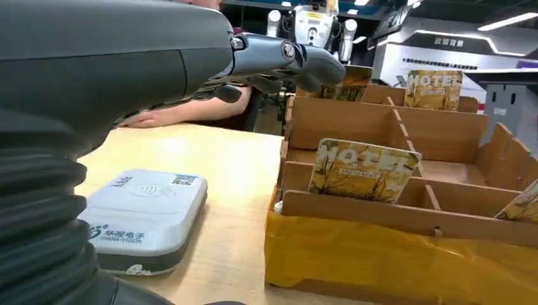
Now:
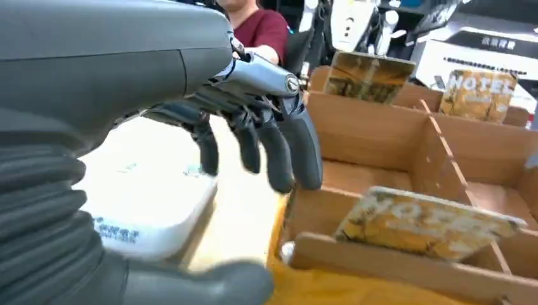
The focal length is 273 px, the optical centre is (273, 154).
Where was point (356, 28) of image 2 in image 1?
[319, 37]
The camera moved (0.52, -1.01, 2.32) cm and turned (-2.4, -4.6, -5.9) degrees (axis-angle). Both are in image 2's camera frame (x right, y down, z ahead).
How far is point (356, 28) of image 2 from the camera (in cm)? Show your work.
Match in image 1: (319, 37)
Lens distortion: small
Without the rotation = (319, 37) rotated by (2.4, 4.6, 5.9) degrees = (356, 28)
Shift in x = 356 - 356 = 0 px, too small to triangulate
Depth by eye ≈ 166.2 cm
